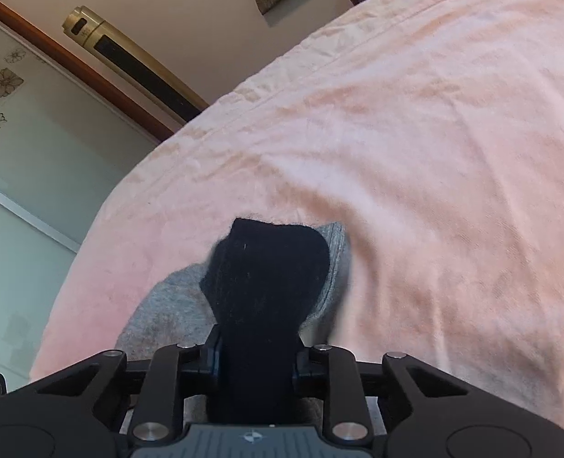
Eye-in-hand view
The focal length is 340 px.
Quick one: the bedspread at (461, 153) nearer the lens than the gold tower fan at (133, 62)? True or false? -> True
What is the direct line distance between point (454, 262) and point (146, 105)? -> 1561 millimetres
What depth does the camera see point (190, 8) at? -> 1067 millimetres
